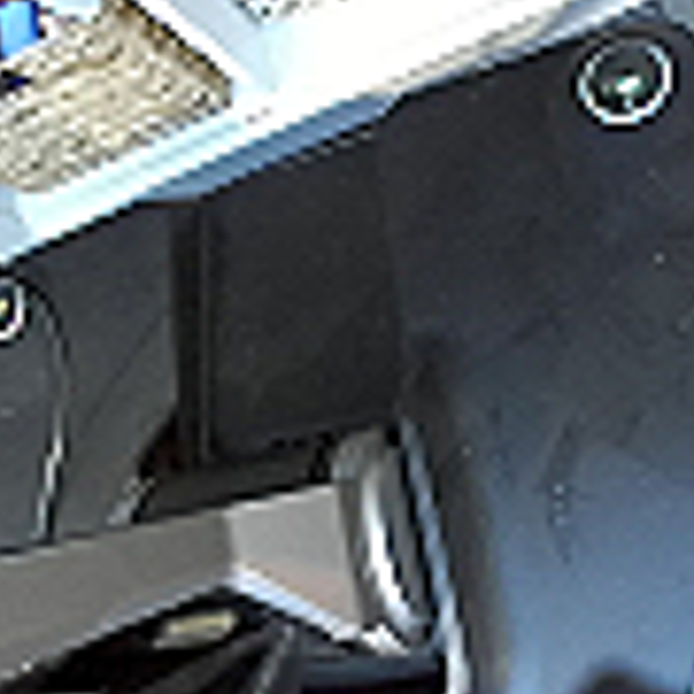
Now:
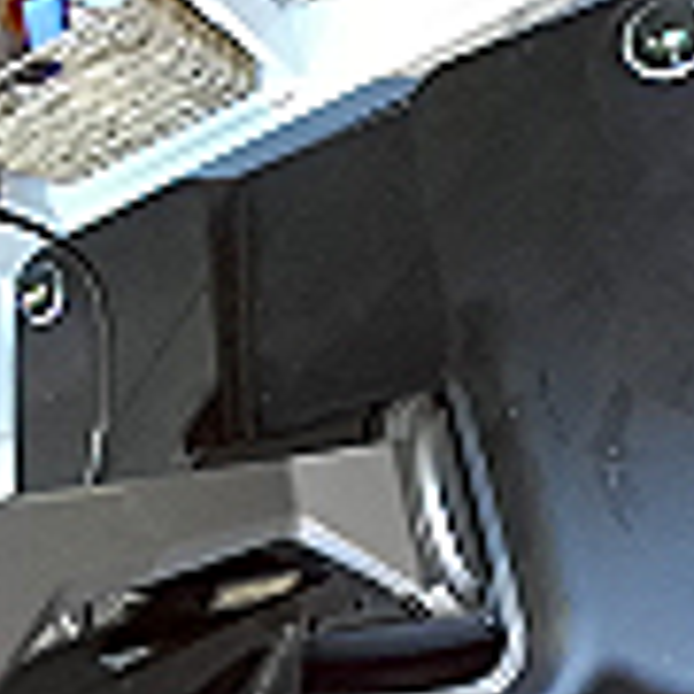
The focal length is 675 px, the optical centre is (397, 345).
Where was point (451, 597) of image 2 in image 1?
[394, 639]
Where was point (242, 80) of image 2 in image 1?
[213, 96]
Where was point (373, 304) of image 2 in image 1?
[333, 332]
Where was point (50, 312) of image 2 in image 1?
[11, 327]
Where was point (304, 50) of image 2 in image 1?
[278, 66]
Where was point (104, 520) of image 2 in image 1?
[20, 587]
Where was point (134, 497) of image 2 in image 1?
[55, 560]
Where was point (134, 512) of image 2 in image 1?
[54, 576]
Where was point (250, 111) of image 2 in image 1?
[221, 127]
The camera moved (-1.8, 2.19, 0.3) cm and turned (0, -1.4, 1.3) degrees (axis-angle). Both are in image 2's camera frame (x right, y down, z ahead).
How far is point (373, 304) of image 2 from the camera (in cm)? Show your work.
Match in image 1: (333, 332)
Lens distortion: small
Corrected for the turn = (333, 332) rotated by (0, 1.4, -1.3) degrees = (349, 333)
Disparity in y = 333 − 304 = 29 px
Pixels from centre = 333 − 345 = -12 px
Depth = (focal length × move down − pixels from centre × move ahead) ÷ disparity = (675 × 2.19 − (-12) × 0.3) ÷ 29 = (1478.25 − (-3.6)) ÷ 29 = 1481.85 ÷ 29 = 51.1 cm
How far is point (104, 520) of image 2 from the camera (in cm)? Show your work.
Match in image 1: (20, 587)
Lens distortion: small
Corrected for the turn = (20, 587) rotated by (0, 1.4, -1.3) degrees = (47, 592)
Disparity in y = 592 − 520 = 72 px
Pixels from centre = 592 − 345 = 247 px
Depth = (focal length × move down − pixels from centre × move ahead) ÷ disparity = (675 × 2.19 − 247 × 0.3) ÷ 72 = (1478.25 − 74.1) ÷ 72 = 1404.15 ÷ 72 = 19.5 cm
